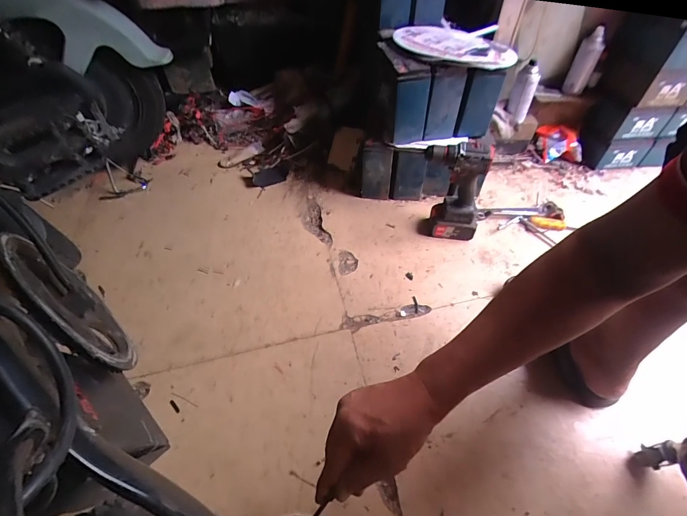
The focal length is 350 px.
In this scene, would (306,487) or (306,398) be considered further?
(306,398)

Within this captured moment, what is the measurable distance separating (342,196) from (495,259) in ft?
1.471

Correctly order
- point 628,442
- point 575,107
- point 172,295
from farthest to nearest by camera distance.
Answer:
point 575,107, point 172,295, point 628,442

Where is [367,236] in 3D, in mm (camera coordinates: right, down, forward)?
(64, -54, 898)

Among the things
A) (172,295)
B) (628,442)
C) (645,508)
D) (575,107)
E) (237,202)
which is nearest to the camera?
(645,508)

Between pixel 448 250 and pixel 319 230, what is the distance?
333 millimetres

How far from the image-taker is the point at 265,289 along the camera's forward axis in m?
0.784

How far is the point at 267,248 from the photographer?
33.51 inches

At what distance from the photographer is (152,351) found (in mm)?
714

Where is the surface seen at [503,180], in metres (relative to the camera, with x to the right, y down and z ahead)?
(0.491, -0.237, 1.050)

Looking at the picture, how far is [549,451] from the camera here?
0.575m

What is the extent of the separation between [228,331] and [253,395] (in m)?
0.146

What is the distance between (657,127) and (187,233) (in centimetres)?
137.3

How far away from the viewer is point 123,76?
0.878 m

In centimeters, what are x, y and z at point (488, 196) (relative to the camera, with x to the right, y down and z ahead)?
(42.8, -18.1, 100.8)

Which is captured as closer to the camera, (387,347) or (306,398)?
(306,398)

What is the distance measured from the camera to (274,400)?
0.630 m

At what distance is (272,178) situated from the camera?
3.587 feet

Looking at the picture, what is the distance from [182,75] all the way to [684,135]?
126.7cm

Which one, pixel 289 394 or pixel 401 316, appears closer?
pixel 289 394

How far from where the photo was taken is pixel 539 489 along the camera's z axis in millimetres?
540

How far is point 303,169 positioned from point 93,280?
1.919ft

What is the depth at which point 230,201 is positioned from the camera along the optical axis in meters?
0.992
